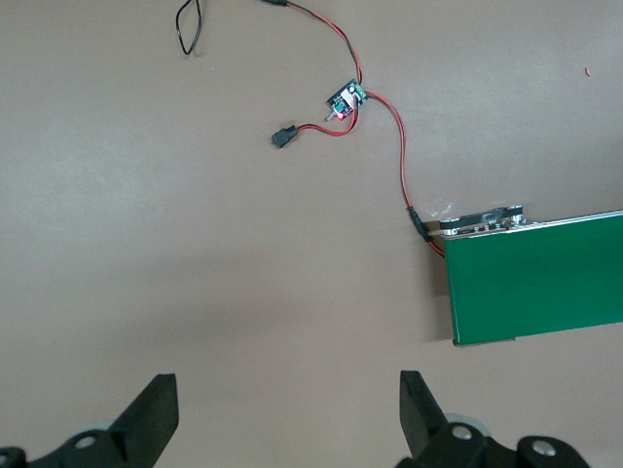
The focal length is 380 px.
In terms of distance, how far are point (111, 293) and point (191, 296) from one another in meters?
0.13

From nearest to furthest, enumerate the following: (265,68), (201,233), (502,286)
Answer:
(502,286), (265,68), (201,233)

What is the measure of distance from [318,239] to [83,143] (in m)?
0.38

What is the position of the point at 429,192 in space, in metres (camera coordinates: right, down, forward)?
(0.171, -0.068, 0.558)

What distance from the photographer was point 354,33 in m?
0.53

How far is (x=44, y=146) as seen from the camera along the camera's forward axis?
1.844ft

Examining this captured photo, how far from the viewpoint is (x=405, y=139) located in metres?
0.55

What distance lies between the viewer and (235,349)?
60.4 cm

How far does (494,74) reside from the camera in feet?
1.74

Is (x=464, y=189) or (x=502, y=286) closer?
(x=502, y=286)

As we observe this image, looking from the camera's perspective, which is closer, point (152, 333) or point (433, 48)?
point (433, 48)

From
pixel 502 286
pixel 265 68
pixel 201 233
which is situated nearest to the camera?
pixel 502 286

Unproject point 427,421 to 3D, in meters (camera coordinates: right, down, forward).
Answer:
(0.035, 0.056, 0.115)

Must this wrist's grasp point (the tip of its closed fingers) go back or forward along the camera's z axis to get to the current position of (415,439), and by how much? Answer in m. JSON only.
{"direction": "back", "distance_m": 0.037}

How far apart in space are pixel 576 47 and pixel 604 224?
0.825 feet

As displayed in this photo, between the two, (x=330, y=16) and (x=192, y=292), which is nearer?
(x=330, y=16)

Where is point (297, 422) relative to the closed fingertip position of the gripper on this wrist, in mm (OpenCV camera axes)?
(-18, 242, 456)

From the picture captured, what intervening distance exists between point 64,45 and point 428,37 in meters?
0.52

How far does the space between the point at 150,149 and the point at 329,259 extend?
31.4 cm

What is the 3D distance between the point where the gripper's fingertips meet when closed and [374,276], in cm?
42.8

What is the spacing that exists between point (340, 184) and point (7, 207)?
51.4 cm

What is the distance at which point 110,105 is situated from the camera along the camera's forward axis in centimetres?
55.1

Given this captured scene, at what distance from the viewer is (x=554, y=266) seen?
0.50 meters

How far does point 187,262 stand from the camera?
584mm

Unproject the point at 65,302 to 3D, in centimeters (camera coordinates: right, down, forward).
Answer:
(-39.9, 10.3, 59.9)

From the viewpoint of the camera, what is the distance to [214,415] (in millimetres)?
622

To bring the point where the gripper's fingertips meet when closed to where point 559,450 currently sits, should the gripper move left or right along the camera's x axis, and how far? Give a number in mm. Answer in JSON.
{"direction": "right", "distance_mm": 71}
